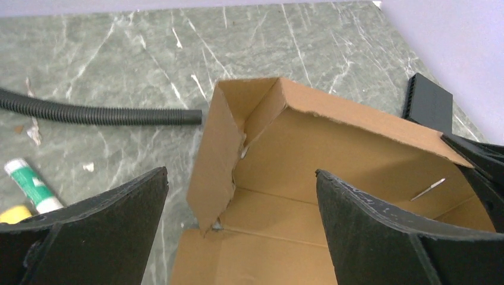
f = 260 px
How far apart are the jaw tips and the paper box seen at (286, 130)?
13.4 cm
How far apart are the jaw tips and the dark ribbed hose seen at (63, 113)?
28.9 cm
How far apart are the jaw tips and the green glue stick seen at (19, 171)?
27.7 cm
